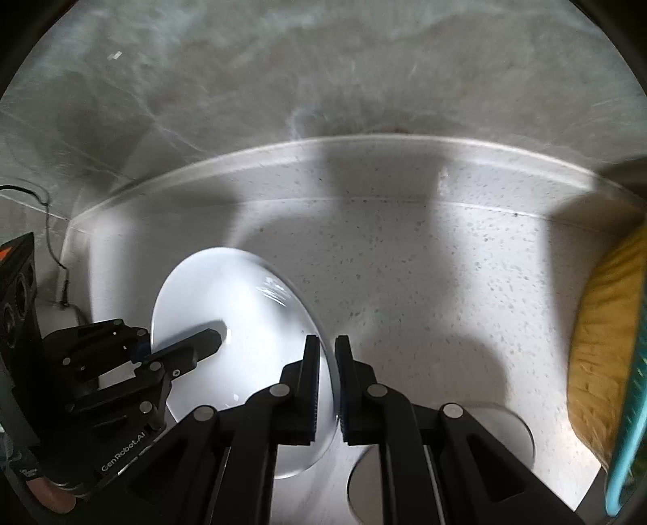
Tell me the distance between the camera and point (523, 220). Measure in mm.
143 mm

Next: depth of point (377, 228) minus depth of point (204, 310). Measure in mm.
31 mm

which is nearer, point (313, 77) or point (333, 173)
point (313, 77)

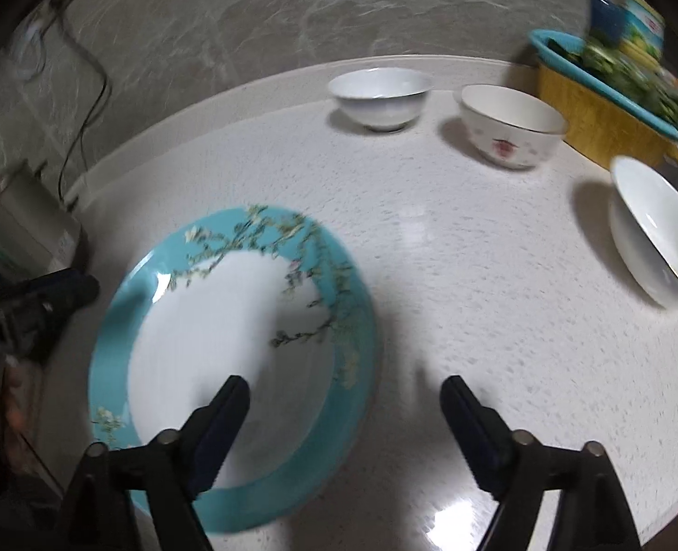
Tell me the distance between the camera and point (480, 76). Measure in mm.
307 mm

Next: depth of point (259, 216) minus depth of point (477, 370). Measure in mm.
70 mm

which is nearer, point (243, 165) or point (495, 127)
point (495, 127)

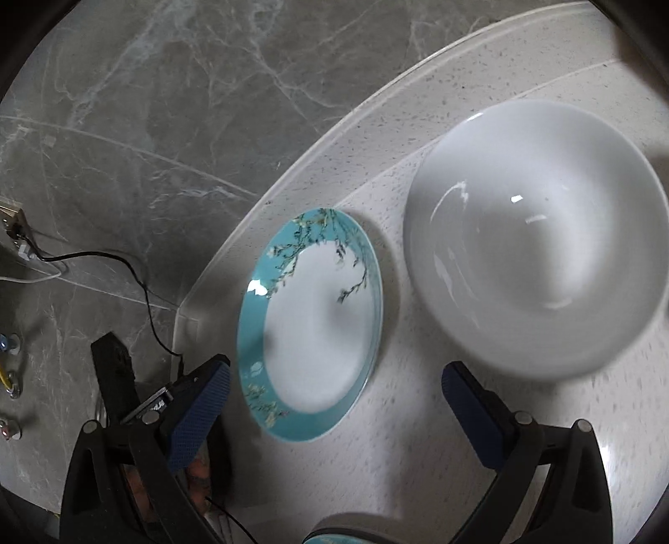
Tell me the distance between the camera and point (215, 403). Measure in mm.
84 mm

Next: depth of point (125, 277) minus depth of point (409, 314). Measure in mm.
210 mm

which is nearer, point (478, 180) or point (371, 469)
point (478, 180)

